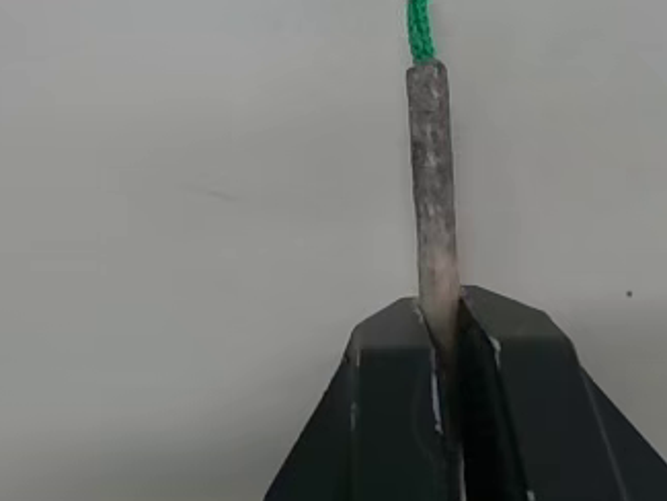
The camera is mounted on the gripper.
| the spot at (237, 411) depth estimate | 102 millimeters. |
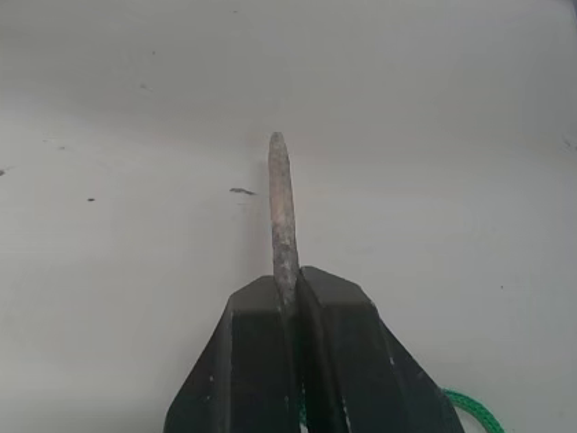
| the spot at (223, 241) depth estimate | 123 millimeters. |
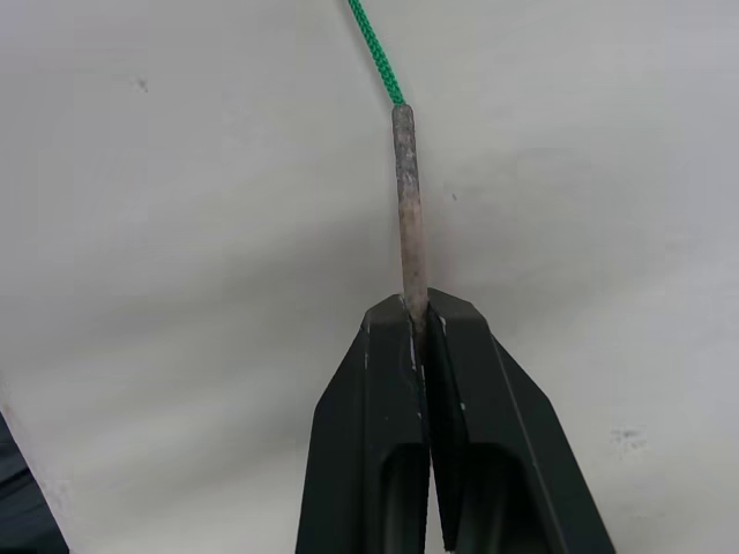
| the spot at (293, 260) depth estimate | 106 millimeters. |
